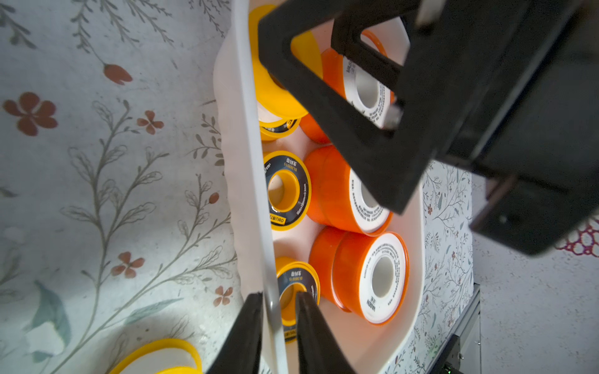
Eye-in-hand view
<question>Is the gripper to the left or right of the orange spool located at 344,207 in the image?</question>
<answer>Left</answer>
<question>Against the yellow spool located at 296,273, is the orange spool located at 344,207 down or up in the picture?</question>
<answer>Up</answer>
